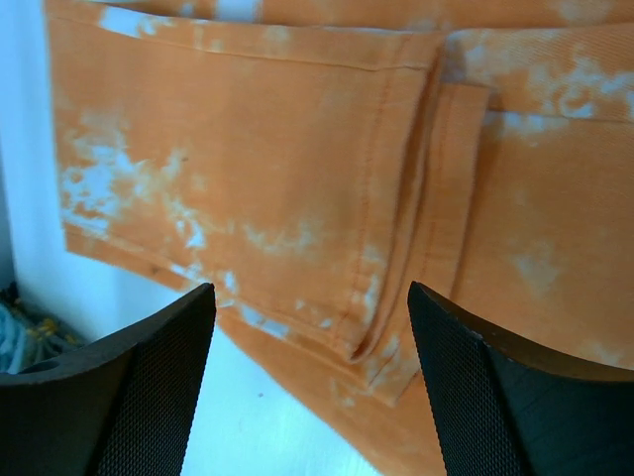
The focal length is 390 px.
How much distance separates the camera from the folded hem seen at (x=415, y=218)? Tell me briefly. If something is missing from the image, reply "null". 171 mm from the camera.
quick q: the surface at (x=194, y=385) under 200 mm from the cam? Yep.
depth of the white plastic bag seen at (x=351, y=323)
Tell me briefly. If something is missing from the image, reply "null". null
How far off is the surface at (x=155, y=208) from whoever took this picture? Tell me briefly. I'd say 266 mm.
